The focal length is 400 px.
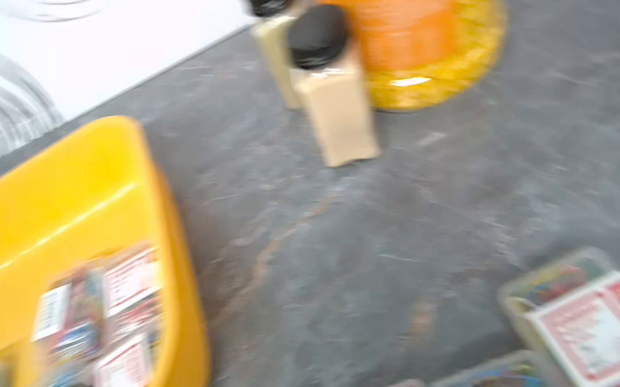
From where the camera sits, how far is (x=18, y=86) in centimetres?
47.9

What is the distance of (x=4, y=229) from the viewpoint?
34.0 cm

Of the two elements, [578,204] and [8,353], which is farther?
[8,353]

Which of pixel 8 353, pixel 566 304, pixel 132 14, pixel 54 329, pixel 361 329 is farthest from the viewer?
pixel 132 14

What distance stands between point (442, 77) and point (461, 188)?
0.075 meters

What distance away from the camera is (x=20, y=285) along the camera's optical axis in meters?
0.338

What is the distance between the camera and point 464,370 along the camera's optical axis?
0.218 meters

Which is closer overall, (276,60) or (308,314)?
(308,314)

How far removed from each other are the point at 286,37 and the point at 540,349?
202mm

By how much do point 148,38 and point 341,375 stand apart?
0.434 m

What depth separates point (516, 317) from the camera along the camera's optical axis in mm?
205

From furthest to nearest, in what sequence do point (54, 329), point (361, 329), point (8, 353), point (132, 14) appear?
point (132, 14) → point (8, 353) → point (54, 329) → point (361, 329)

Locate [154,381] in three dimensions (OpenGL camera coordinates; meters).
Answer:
(-0.074, -0.083, -0.188)

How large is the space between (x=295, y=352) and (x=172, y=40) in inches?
15.85

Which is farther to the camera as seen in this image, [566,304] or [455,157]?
[455,157]

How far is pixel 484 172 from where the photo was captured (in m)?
0.274

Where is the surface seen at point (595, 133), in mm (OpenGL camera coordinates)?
(180, 37, -265)

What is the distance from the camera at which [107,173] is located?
1.132 ft

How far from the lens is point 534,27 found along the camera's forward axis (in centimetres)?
32.8

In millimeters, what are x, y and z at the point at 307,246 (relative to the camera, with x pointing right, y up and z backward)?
(-4, -34, -285)

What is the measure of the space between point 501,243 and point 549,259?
0.025 metres

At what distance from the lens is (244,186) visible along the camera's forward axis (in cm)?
33.2

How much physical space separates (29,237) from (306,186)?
0.262m
